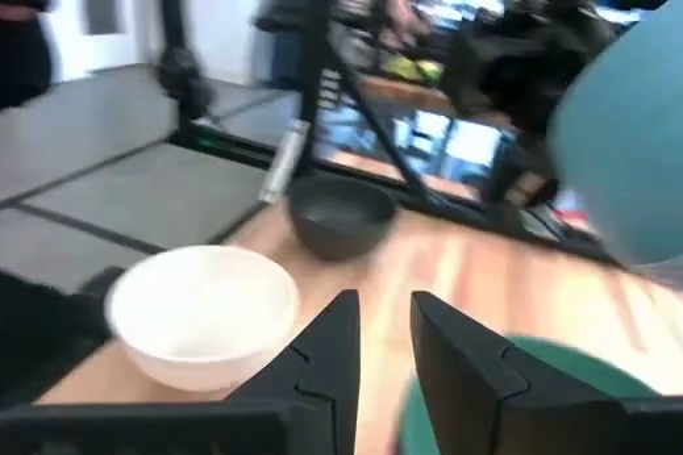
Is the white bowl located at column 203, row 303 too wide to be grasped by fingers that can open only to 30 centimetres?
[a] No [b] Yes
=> [a] No
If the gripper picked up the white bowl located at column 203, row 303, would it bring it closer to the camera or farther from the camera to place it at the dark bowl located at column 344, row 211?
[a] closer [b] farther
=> [b] farther
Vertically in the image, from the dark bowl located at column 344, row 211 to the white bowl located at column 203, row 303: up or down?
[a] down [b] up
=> [a] down
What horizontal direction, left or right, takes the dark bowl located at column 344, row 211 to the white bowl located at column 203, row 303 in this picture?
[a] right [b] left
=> [b] left
